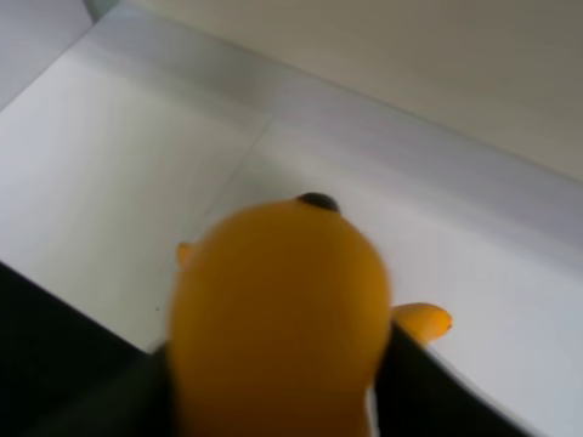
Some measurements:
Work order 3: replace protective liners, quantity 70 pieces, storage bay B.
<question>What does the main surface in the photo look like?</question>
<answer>It is a plain, pale, whitish flat surface.</answer>
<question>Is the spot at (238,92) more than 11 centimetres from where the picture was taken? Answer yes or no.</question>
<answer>Yes</answer>
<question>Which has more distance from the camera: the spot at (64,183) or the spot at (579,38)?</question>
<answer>The spot at (64,183)</answer>
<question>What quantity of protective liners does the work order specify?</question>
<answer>The work order specifies 70 pieces.</answer>
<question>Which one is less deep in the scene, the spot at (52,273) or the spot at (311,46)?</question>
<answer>The spot at (52,273)</answer>
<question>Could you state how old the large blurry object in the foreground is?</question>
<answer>The age of that object cannot be determined from the photo.</answer>
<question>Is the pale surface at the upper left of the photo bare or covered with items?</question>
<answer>The pale surface at the upper left is bare.</answer>
